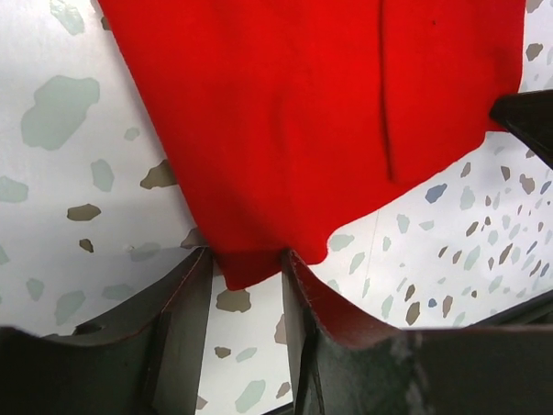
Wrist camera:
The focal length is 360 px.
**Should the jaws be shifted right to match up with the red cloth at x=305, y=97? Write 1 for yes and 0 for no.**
1

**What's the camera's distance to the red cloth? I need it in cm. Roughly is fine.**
15

